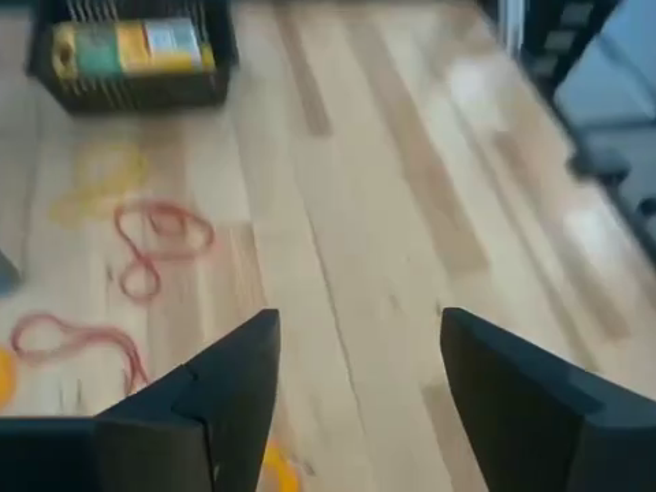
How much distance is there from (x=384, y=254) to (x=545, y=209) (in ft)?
0.519

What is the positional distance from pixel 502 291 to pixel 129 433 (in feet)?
1.095

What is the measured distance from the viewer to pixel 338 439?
26.7cm

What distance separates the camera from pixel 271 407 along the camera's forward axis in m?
0.093

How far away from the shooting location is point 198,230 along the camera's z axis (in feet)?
1.081

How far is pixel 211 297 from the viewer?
0.996 ft

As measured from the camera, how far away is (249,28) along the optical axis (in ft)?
1.519

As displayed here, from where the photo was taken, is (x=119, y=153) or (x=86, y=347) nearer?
(x=86, y=347)

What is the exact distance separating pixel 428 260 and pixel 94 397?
24.5cm

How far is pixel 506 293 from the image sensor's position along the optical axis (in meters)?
0.336

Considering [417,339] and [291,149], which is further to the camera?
[291,149]

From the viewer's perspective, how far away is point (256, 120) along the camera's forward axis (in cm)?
39.5

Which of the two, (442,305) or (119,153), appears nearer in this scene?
(442,305)

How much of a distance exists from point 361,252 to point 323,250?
29 millimetres

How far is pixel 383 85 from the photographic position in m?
0.442

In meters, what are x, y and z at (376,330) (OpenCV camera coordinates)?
(0.034, 0.058, 0.307)

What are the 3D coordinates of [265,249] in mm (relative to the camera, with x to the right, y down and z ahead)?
(-46, 3, 328)
